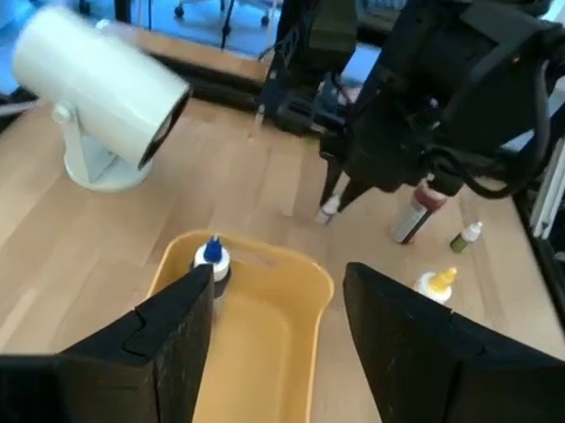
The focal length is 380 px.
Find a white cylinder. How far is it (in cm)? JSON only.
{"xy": [78, 66], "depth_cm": 35.0}
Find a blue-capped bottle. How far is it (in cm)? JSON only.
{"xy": [212, 254], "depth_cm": 29.1}
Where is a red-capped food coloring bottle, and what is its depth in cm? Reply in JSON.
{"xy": [429, 200], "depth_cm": 41.2}
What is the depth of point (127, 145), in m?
0.379
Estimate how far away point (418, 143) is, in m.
0.302
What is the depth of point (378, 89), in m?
0.311
